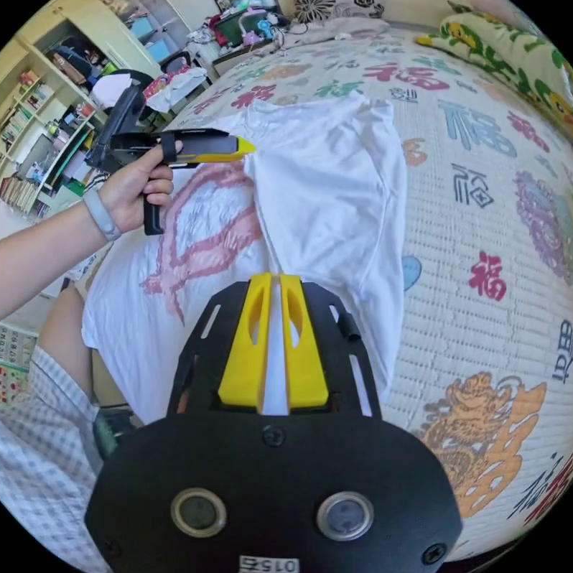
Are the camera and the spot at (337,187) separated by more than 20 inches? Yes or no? No.
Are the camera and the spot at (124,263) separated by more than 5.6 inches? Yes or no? Yes.
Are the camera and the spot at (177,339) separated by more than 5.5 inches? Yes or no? Yes.
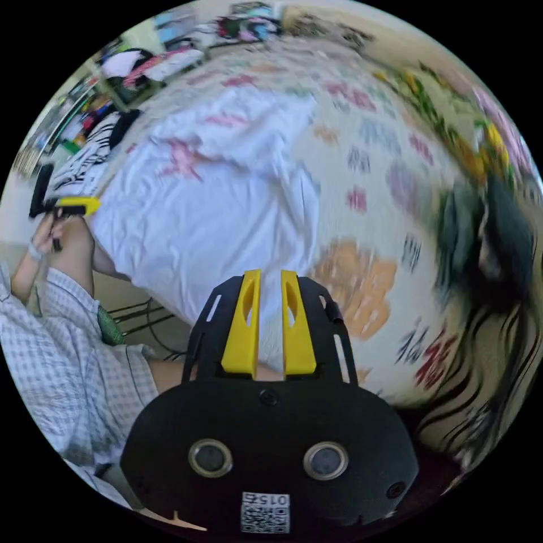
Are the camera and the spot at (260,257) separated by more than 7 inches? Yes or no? Yes.
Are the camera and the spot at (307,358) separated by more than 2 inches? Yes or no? Yes.
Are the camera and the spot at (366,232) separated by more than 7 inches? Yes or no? Yes.
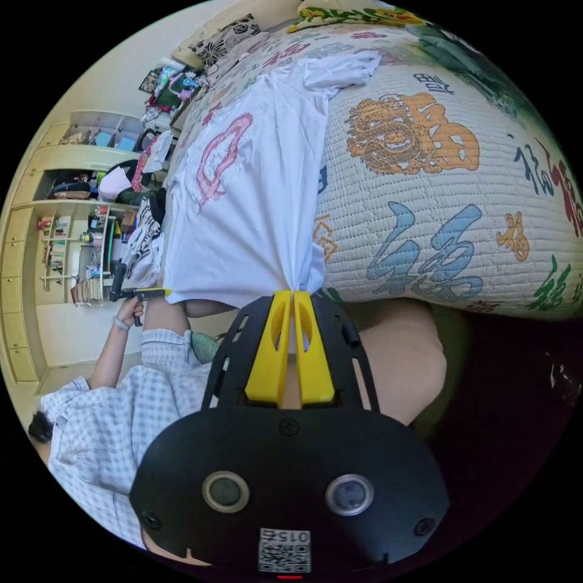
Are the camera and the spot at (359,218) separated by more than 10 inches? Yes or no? No.
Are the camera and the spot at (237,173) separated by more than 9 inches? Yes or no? Yes.
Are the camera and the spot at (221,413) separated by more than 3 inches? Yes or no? No.
